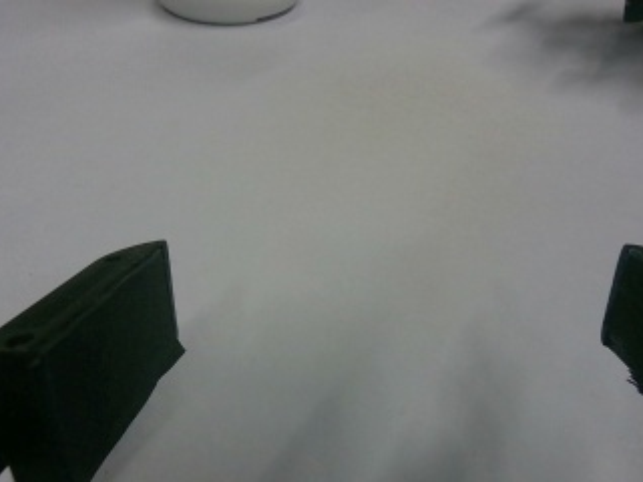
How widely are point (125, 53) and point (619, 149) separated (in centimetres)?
31.3

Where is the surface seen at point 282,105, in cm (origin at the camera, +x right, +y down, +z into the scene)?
(-2.2, -7.9, 25.5)

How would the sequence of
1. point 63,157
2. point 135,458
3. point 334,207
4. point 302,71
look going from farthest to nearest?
point 302,71 > point 63,157 > point 334,207 > point 135,458

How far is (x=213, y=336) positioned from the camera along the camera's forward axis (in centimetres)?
15.3

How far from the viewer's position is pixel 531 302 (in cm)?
16.3

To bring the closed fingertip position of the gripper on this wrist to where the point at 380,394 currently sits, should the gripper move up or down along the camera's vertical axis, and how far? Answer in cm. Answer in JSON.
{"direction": "down", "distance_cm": 4.3}

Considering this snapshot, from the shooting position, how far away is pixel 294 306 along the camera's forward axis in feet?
0.53

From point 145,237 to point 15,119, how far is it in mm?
126

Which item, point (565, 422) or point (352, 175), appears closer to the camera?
point (565, 422)

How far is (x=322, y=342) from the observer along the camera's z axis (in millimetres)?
151

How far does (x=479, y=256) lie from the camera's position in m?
0.18

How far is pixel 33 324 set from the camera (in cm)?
6.4

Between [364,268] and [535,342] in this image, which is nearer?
[535,342]

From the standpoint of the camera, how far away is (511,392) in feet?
0.46

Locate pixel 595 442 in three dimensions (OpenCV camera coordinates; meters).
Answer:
(0.084, 0.062, 0.128)

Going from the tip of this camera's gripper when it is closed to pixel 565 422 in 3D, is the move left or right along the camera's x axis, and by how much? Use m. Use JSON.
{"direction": "right", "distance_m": 0.060}

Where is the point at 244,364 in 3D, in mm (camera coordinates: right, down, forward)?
(-25, 41, 145)

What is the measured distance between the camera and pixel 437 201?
0.20 metres

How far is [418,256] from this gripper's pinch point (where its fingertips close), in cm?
7.1

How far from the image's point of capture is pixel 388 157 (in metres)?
0.22

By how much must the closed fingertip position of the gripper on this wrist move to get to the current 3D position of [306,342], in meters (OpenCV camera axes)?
(-0.022, 0.029, 0.040)

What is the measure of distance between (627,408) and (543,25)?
0.33m

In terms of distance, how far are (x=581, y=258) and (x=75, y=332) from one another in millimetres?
186

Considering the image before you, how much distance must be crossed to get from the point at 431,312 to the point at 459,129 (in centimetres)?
12.8

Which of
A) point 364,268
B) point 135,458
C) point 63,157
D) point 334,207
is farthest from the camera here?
point 63,157

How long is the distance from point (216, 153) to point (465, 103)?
0.499 feet
